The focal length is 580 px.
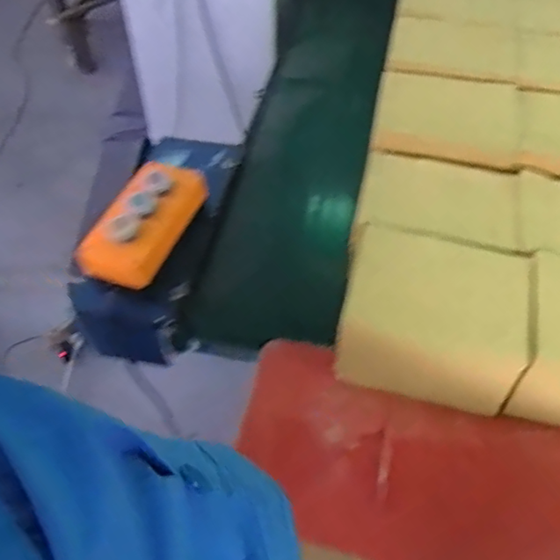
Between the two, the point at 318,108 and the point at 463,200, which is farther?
the point at 318,108

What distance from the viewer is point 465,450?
1.812 ft

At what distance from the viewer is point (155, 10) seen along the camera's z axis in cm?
115.7

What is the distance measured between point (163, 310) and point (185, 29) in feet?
2.34

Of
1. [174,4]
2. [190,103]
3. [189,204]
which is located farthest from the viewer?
[190,103]

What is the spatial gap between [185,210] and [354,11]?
0.47 meters

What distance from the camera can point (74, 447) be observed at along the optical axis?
20.7 cm

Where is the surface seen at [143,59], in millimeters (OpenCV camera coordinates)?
(-302, -489, 1298)

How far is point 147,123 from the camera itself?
138.0 centimetres

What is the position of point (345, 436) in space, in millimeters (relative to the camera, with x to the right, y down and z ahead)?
(63, 151, 558)

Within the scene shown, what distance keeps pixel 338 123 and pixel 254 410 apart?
0.51 metres

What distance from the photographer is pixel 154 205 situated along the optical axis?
2.027 ft

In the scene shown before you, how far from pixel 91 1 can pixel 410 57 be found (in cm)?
193.9

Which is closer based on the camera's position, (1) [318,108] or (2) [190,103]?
(1) [318,108]

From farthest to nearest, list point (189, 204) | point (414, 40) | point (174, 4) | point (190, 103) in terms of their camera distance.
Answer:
point (190, 103)
point (174, 4)
point (414, 40)
point (189, 204)

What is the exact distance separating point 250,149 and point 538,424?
511 millimetres

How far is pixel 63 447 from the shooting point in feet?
0.67

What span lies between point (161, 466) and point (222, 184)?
53.6cm

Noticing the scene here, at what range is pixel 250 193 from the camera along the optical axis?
78.3 cm

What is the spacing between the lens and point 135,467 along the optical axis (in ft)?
0.79

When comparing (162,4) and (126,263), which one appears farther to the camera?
(162,4)

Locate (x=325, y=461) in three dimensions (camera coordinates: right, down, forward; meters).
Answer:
(0.043, 0.170, 0.542)

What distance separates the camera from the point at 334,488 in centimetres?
52.5
